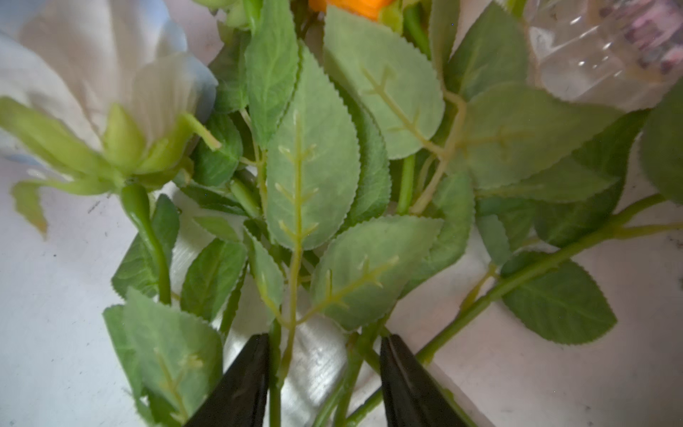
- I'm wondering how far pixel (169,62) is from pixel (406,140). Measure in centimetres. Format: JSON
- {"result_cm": 8.9}
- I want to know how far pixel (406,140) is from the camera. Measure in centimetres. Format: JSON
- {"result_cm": 8.3}
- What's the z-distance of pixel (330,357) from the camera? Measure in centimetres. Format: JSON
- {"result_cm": 12.4}
